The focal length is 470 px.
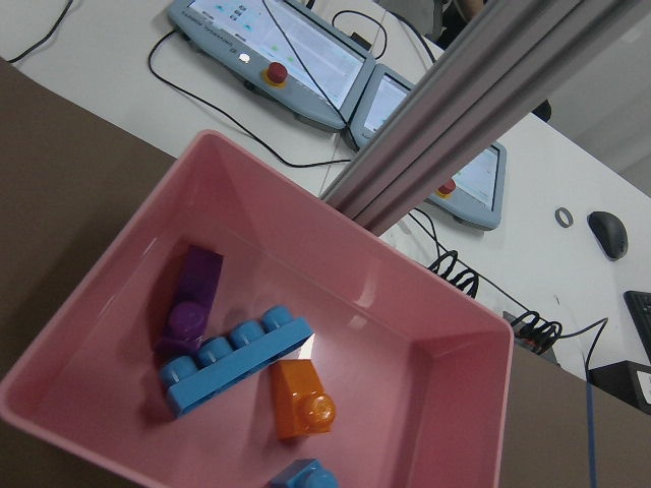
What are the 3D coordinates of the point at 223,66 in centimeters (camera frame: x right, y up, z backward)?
(-15.3, 26.8, -70.3)

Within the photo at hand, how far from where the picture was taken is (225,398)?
1.265ft

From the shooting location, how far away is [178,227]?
16.97 inches

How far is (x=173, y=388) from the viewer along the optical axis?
34.0cm

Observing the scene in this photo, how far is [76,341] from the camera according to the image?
33.4 cm

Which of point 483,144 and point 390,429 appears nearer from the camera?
point 483,144

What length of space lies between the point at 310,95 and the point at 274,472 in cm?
53.1

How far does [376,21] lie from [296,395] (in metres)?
0.831

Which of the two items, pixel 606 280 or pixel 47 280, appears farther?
pixel 606 280

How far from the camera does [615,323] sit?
88.4 centimetres

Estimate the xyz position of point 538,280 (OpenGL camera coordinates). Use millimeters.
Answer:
(374, -59, -833)

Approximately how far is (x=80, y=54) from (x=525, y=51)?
0.552 meters

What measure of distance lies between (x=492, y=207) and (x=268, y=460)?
1.931 feet

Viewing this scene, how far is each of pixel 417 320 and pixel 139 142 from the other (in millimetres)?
322

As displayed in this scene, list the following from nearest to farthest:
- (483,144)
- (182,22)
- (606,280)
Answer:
(483,144), (182,22), (606,280)

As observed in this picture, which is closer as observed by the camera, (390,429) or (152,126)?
(390,429)

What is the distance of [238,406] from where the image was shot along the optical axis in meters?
0.388

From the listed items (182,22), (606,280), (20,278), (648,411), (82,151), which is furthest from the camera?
(606,280)

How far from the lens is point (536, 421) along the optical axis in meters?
0.539

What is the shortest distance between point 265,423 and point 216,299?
0.372 ft

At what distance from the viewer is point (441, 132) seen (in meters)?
0.332

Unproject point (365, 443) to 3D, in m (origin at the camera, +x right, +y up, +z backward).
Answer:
(0.036, -0.177, -0.425)

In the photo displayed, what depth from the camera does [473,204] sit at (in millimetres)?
784
